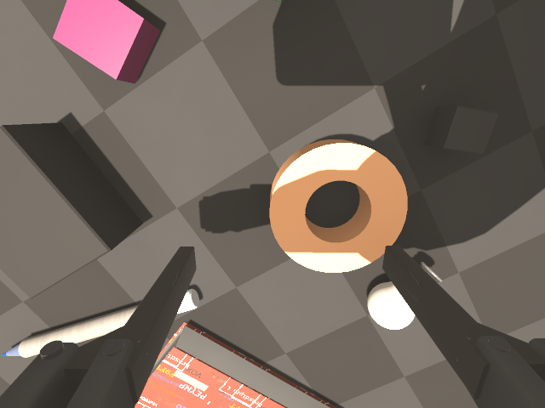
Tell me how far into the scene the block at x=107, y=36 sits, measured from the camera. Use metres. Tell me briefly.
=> Around 0.114 m.
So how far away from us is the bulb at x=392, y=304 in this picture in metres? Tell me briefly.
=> 0.148 m from the camera.
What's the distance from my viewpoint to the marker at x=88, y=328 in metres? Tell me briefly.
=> Close to 0.167 m.
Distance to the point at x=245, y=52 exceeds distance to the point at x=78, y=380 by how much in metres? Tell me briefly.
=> 0.063 m more distance.
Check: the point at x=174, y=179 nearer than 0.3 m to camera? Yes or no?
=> yes
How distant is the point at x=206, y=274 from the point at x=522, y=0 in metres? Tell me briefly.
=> Straight line: 0.206 m.
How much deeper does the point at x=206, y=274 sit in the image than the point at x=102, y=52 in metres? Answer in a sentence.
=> My estimate is 0.052 m.
